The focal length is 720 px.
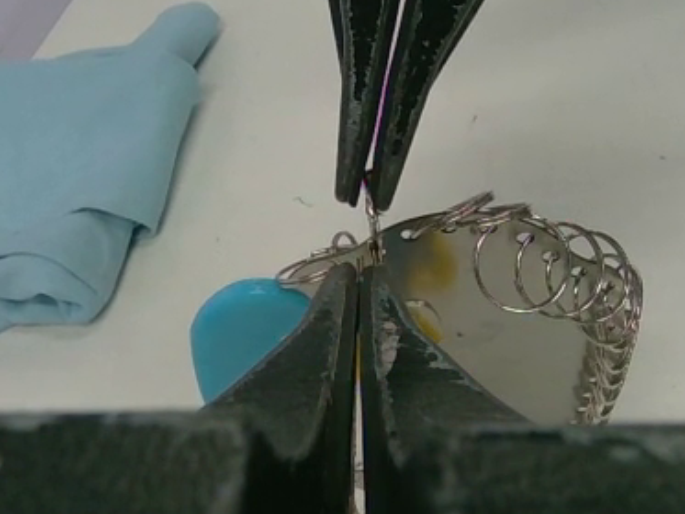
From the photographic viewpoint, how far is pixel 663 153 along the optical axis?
334 mm

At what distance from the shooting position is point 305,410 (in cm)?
8.0

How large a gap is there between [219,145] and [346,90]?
366 millimetres

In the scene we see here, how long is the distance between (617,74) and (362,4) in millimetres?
291

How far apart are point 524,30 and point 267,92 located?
0.185 m

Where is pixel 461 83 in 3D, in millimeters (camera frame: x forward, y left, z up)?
(424, -72, 105)

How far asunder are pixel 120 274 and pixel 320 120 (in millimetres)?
160

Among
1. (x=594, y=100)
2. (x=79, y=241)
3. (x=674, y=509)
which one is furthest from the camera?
(x=79, y=241)

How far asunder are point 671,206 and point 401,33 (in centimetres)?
23.2

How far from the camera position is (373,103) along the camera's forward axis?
0.470 ft

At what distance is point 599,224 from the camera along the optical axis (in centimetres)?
32.9

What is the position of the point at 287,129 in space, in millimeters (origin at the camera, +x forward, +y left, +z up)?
(471, 36, 85)

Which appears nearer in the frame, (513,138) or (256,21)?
(513,138)

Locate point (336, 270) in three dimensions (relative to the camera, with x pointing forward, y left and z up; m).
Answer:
(0.140, 0.001, -0.002)

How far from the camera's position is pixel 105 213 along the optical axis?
448 millimetres

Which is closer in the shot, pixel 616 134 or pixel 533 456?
pixel 533 456

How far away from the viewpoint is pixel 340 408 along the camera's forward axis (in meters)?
0.083

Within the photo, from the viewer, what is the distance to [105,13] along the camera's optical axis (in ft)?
2.318

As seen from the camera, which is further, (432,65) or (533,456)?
(432,65)

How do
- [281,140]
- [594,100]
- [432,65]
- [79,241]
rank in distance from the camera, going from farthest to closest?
[281,140]
[79,241]
[594,100]
[432,65]

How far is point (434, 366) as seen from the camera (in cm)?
9.3

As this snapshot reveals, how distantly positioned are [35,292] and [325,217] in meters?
0.172

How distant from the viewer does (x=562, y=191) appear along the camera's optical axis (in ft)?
1.143
